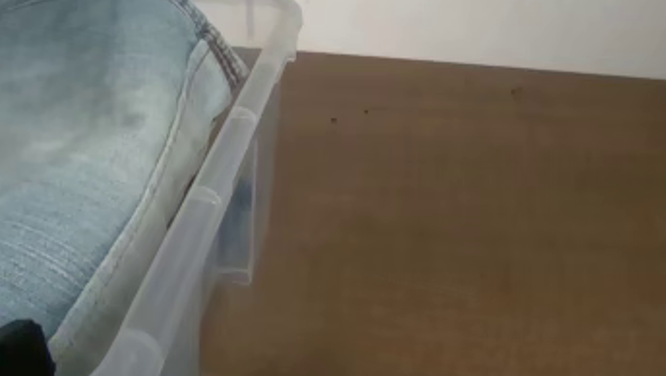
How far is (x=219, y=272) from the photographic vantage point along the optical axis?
1.165 ft

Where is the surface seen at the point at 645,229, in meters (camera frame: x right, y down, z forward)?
(0.204, 0.027, 0.407)

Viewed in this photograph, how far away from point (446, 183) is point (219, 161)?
0.848 feet

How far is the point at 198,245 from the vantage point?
18.4 cm

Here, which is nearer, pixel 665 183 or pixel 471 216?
pixel 471 216

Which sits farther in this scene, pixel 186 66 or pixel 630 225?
pixel 630 225

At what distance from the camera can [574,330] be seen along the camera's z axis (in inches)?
13.23

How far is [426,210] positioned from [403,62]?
9.26 inches

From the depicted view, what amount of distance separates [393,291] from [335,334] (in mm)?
45

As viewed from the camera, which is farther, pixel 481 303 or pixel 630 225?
pixel 630 225

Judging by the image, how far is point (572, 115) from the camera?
533 mm

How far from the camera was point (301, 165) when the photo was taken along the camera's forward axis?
17.98 inches

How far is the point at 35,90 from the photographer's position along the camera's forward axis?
0.255 m

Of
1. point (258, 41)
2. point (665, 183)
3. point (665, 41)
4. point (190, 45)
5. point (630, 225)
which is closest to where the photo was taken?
point (190, 45)

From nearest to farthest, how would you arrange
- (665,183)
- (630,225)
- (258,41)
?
(258,41)
(630,225)
(665,183)

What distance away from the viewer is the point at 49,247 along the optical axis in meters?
0.202

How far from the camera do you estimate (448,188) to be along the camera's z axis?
1.434ft

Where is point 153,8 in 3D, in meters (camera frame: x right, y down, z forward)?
(-0.079, -0.079, 0.274)

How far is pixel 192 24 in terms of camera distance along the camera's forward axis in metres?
0.284

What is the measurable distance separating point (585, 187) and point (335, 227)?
0.186 meters

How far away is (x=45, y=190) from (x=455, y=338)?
211mm

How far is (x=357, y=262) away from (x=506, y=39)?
1.071ft

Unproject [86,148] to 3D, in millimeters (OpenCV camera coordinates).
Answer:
(-91, -15, 233)
